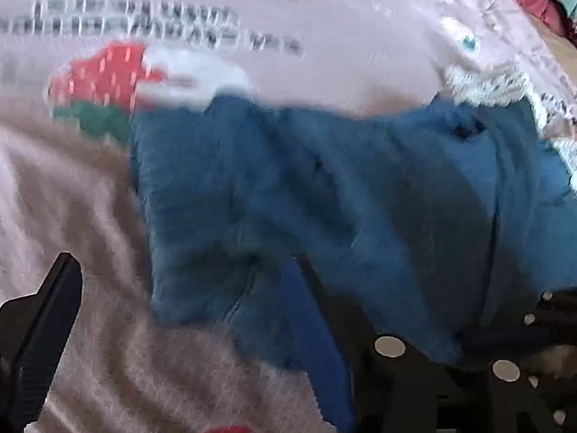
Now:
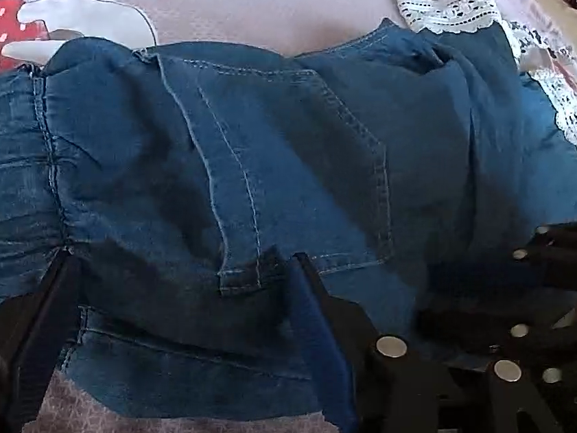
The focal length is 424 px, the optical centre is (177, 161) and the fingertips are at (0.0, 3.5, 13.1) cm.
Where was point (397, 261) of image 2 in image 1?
[436, 296]
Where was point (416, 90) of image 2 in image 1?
[457, 153]
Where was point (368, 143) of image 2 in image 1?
[420, 195]
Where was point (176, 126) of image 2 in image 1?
[304, 170]
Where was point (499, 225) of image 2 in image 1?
[511, 269]
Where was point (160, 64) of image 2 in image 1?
[288, 120]
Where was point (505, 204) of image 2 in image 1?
[517, 252]
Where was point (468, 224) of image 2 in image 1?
[488, 267]
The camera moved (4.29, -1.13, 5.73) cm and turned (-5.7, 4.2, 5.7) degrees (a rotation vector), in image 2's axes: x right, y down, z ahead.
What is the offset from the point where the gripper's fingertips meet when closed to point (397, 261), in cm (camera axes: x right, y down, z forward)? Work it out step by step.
Same point in image 1: (436, 296)
Lens distortion: too large to triangulate
Estimated depth ≈ 15.8 cm
Right of the camera ≈ 9.3 cm
Down from the camera ≈ 4.3 cm
From the fingertips = (right, down, depth) − fingertips = (9.3, 4.3, 15.8) − (0.0, 3.5, 13.1) = (9.3, 0.8, 2.7) cm
Between the fingers? no
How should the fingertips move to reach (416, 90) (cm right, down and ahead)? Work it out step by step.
Same point in image 1: (457, 153)
Lens distortion: too large to triangulate
Estimated depth ≈ 20.6 cm
Right of the camera ≈ 13.3 cm
Down from the camera ≈ -3.9 cm
From the fingertips = (right, down, depth) − fingertips = (13.3, -3.9, 20.6) − (0.0, 3.5, 13.1) = (13.3, -7.4, 7.5) cm
Between the fingers? no
